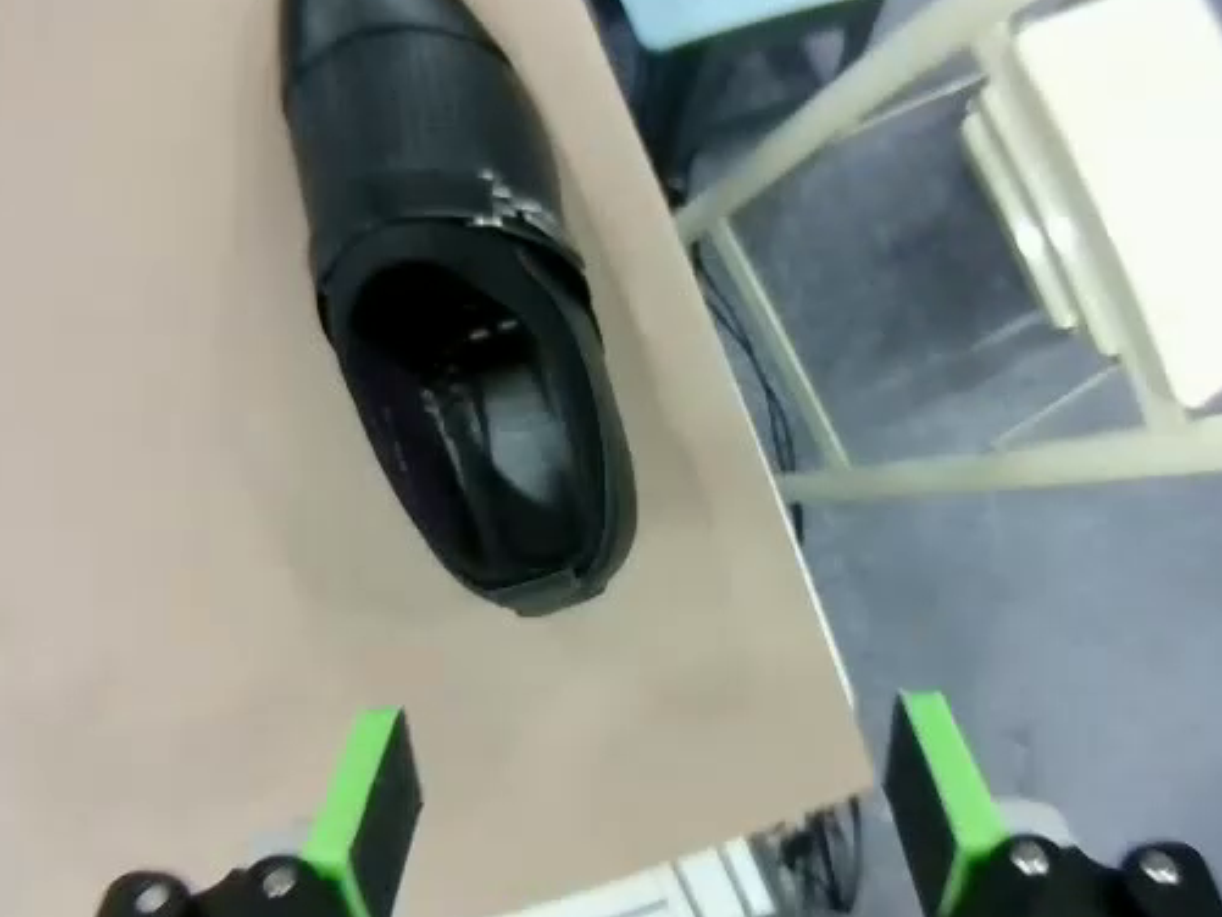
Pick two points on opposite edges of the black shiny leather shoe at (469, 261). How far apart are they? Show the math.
Actual size ≈ 7.7 cm
Edge pixels: (319, 299), (565, 238)
Size in the image = √((565 − 319)² + (299 − 238)²) = 253 px
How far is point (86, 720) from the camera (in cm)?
34.9
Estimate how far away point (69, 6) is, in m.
0.31
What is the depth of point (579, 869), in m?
0.36
